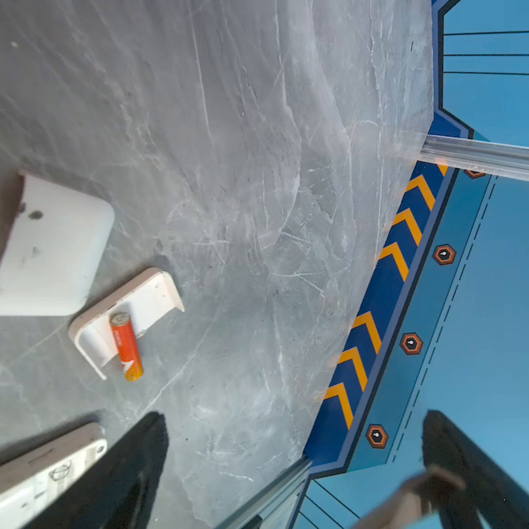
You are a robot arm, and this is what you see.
### Determine whether the gripper fingers lie to the left or right of the cover at [153, 293] in image coordinates.
right

### From the cover at [153, 293], in which camera directions and by how much does the orange-red battery at [126, 345] lie? Left/right, up/down, forward/back please. I need it in meters.
left 0.009, then down 0.026, then back 0.013

